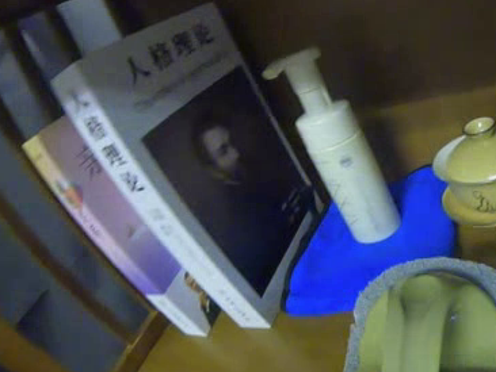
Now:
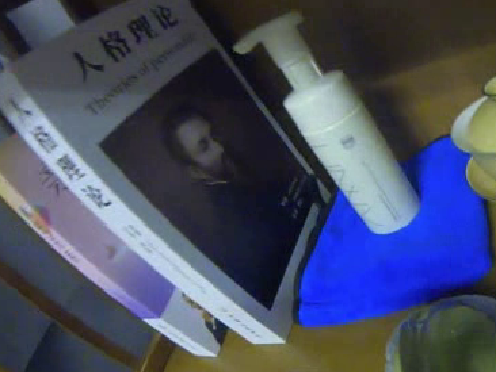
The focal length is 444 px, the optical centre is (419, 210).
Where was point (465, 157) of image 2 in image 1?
[442, 185]
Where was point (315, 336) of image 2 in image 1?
[297, 323]
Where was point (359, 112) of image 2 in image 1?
[358, 138]
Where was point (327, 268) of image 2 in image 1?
[315, 267]
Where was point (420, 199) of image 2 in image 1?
[401, 216]
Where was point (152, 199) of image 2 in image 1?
[177, 191]
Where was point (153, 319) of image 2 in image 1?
[156, 296]
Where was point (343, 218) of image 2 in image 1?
[333, 226]
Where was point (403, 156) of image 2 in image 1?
[391, 178]
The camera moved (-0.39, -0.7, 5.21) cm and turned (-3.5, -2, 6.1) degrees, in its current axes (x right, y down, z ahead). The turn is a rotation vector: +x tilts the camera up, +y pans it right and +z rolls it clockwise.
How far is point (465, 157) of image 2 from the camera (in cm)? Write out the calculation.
In image 1: (442, 185)
Lens distortion: too large to triangulate
Depth by eye ≈ 33.1 cm
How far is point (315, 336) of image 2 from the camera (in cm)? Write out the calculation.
In image 1: (297, 323)
Lens distortion: too large to triangulate
Depth by eye ≈ 27.5 cm
